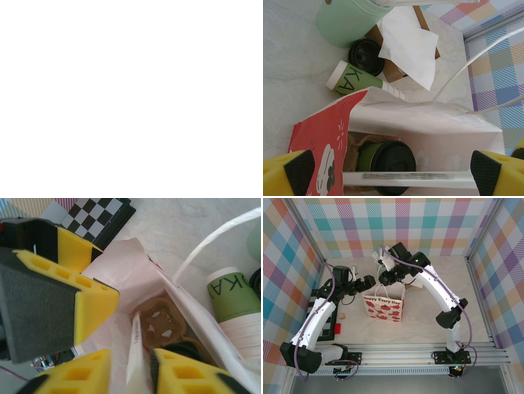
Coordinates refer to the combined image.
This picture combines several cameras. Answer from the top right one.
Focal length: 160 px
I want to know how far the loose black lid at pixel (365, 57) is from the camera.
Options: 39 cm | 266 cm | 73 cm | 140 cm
39 cm
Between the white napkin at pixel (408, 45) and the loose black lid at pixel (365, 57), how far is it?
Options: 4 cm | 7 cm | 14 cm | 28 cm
14 cm
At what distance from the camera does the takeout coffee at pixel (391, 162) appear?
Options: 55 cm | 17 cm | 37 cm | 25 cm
25 cm
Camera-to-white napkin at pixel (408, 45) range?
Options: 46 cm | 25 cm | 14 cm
46 cm
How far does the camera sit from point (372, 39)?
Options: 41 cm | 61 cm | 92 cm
41 cm
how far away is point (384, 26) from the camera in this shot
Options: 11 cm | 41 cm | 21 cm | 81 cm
41 cm
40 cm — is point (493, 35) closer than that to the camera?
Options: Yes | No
No
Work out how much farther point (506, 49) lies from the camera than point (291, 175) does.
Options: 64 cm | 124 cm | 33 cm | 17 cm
64 cm
